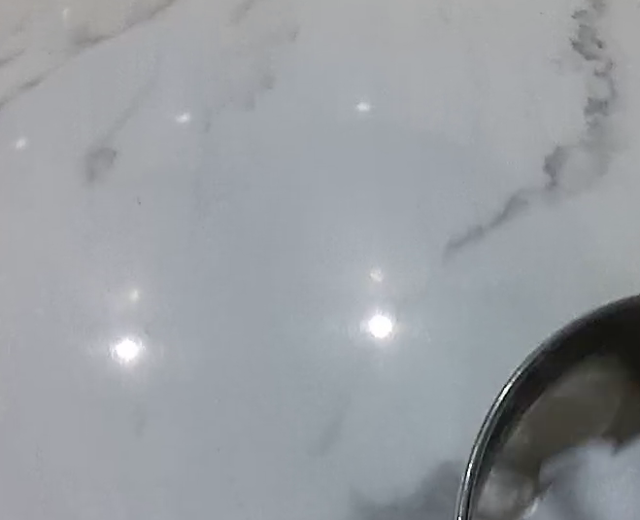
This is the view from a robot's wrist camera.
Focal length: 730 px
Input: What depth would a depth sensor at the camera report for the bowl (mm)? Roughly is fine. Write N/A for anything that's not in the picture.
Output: 158 mm.
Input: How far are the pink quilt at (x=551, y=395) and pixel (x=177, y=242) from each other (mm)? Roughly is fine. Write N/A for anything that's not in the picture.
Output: N/A
